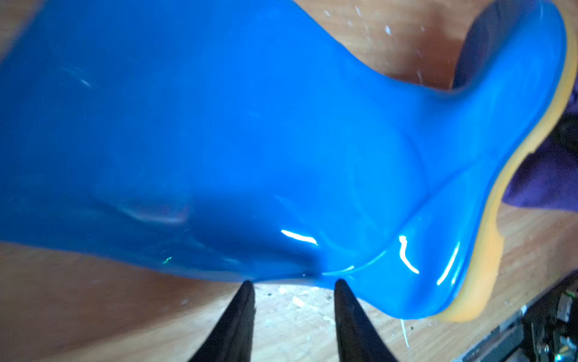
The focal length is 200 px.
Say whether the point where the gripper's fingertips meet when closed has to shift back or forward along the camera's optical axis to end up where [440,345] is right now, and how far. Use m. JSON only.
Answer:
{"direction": "forward", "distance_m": 0.104}

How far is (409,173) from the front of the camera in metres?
0.11

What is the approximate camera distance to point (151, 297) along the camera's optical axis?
0.11m

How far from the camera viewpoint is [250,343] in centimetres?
8.8

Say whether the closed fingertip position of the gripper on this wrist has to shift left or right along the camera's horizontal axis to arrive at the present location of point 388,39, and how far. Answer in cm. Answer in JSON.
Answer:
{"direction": "right", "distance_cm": 8.7}

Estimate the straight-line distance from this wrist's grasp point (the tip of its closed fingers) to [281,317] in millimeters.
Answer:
59

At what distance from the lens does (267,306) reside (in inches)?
5.32

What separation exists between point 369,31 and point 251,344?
22.2cm

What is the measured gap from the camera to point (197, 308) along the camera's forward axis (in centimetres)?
11.9

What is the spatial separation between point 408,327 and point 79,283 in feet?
0.78

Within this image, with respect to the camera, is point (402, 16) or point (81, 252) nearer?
point (81, 252)

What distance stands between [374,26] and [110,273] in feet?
0.82

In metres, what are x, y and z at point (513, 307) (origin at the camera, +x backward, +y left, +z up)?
(-0.253, -0.277, -0.155)

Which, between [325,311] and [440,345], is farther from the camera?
[440,345]

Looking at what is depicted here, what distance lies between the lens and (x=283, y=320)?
5.48 inches

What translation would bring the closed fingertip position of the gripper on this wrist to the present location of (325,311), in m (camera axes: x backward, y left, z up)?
(-0.056, -0.025, -0.045)

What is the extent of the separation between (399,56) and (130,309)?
26.3 cm

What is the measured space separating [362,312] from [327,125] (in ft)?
0.27

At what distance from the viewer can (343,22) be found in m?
0.16

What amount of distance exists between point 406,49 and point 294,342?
0.819 feet

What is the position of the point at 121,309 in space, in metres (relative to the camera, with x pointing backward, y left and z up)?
(-0.106, 0.090, -0.066)

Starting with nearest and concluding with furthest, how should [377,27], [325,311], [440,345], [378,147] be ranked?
[378,147] < [325,311] < [377,27] < [440,345]

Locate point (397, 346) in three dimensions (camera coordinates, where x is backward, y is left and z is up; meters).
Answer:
(-0.177, -0.092, -0.140)

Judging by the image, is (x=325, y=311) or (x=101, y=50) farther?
(x=325, y=311)

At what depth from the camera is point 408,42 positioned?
19.3 cm

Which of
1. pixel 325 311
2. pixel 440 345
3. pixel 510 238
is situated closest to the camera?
pixel 325 311

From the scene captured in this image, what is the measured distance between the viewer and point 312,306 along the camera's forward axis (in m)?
0.15
